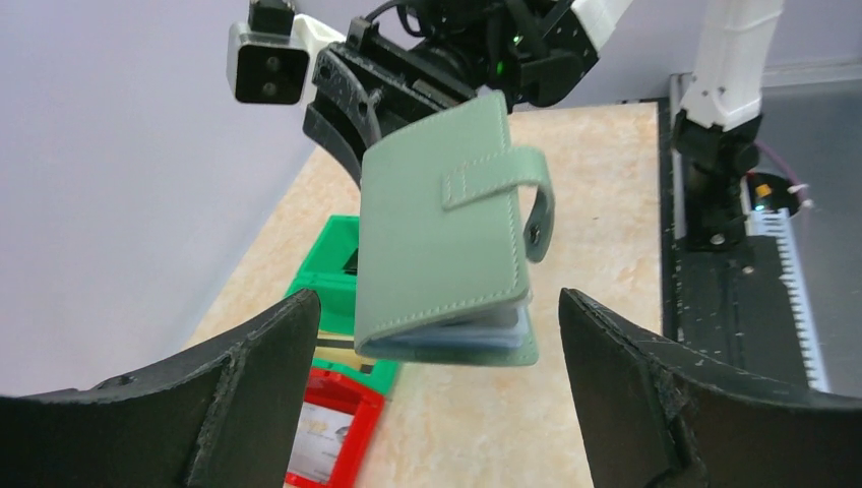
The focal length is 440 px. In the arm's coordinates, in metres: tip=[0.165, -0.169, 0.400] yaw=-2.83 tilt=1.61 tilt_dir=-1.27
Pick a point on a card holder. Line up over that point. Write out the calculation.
Card holder: at (447, 244)
Going straight down, the gripper lands at: (454, 327)
Offset right in the picture ≈ 0.008 m
Offset up in the picture ≈ 0.012 m
Picture right, in the arm's axes = (cos(yaw), sin(yaw)) = (cos(-2.83), sin(-2.83)) = (-0.952, -0.307)
Picture up, in the arm's axes = (-sin(yaw), cos(yaw)) = (0.307, -0.952)
Move = offset right × picture right + offset up × picture up = 0.008 × (-0.952, -0.307) + 0.012 × (0.307, -0.952) = (-0.004, -0.014) m
Goal = tip + move = (0.165, -0.169) + (-0.004, -0.014) = (0.161, -0.183) m
Distance to move = √((-0.004)² + (-0.014)²) = 0.015 m
Already lined up (within 0.02 m)? 0.015 < 0.02, so yes
